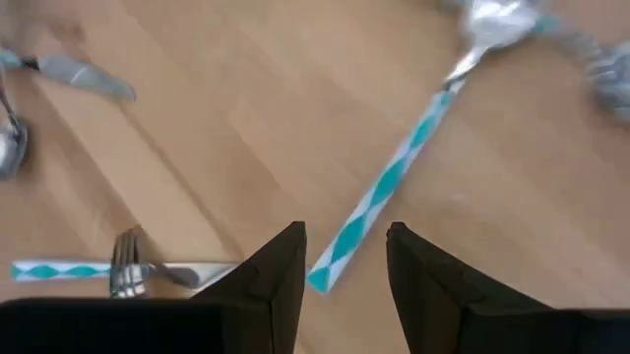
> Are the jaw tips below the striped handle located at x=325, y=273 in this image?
No
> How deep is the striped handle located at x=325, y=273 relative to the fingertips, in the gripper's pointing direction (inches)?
Around 2.0 inches
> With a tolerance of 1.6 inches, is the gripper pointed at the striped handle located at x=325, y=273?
No
